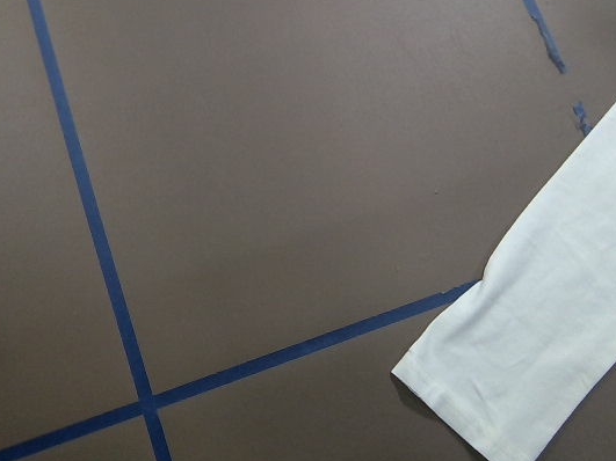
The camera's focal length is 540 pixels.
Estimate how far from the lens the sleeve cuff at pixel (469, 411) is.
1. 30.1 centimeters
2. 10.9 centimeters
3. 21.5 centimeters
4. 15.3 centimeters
1
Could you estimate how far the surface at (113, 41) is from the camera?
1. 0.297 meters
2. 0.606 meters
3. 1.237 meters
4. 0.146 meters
1
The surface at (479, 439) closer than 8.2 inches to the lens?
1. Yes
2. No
2
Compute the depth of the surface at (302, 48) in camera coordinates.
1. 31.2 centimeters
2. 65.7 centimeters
1
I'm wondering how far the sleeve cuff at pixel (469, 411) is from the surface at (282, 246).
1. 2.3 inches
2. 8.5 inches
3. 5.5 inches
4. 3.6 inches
3
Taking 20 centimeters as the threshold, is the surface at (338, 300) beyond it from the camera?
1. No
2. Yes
2
